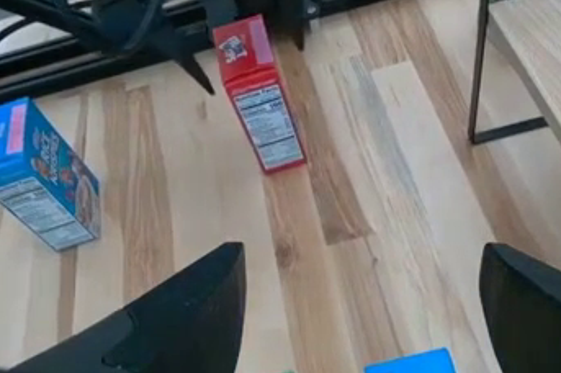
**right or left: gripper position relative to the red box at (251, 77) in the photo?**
right

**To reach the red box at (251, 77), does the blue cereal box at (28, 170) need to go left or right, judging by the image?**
right

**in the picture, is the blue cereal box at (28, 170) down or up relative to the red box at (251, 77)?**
down

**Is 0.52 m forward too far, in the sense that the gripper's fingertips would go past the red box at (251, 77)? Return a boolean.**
true

